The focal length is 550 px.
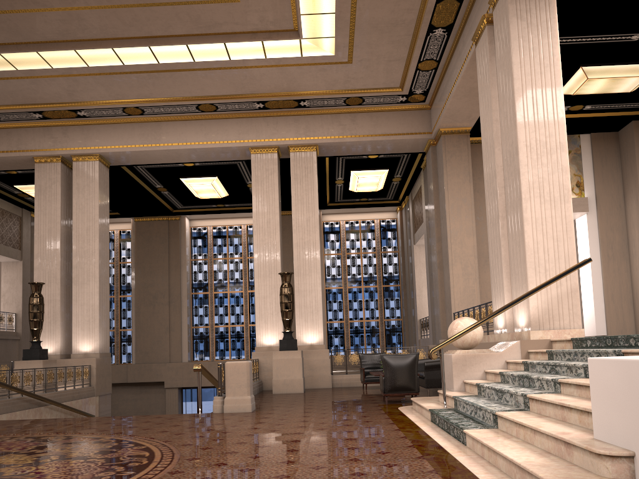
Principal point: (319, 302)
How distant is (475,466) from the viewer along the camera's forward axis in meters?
4.18

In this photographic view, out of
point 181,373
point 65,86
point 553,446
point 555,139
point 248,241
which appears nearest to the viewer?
point 553,446

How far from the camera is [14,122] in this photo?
14510 millimetres

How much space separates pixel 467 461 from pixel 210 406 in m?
17.5

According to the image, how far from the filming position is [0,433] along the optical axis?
7244 millimetres

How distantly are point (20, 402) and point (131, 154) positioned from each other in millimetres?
7268

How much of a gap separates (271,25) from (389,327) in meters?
12.8

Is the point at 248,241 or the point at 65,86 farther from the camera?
the point at 248,241

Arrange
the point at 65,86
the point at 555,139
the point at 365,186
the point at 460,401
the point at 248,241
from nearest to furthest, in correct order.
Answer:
1. the point at 460,401
2. the point at 555,139
3. the point at 65,86
4. the point at 365,186
5. the point at 248,241

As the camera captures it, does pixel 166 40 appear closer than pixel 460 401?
No

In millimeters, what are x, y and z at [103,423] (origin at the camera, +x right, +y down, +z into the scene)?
(-3085, 1735, 7865)

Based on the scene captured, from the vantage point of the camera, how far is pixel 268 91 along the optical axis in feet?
44.3

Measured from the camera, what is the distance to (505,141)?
27.5ft

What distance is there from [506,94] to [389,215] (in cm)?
1352

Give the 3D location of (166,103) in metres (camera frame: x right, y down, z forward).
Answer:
(-3.83, -4.97, 13.75)

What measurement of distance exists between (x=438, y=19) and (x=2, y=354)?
16377 mm

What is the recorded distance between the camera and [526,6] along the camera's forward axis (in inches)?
315

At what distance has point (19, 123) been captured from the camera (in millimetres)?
14532

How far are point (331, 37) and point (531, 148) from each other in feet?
18.0

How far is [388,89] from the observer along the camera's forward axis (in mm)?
13543

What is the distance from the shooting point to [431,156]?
14437 millimetres

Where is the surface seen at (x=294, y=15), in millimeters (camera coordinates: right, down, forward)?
(-492, -5582, 10699)
